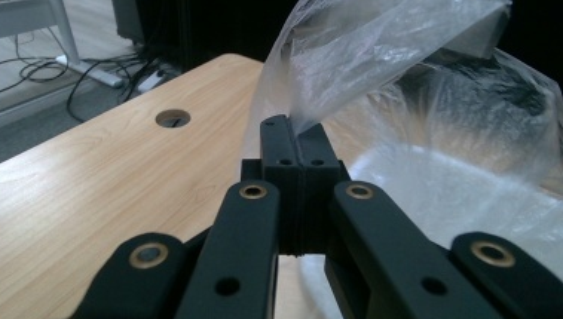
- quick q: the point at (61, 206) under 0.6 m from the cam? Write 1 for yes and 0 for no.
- 1
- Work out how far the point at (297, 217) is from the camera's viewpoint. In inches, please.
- Roughly 3.5 in.
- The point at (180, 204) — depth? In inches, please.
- The point at (180, 204) sits about 13.1 in away.
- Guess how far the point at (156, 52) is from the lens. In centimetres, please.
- Looks like 173.3 cm.
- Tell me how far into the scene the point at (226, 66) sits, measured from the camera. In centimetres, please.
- It's roughly 60.0 cm from the lens.
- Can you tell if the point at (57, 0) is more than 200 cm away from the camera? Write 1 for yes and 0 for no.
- 0
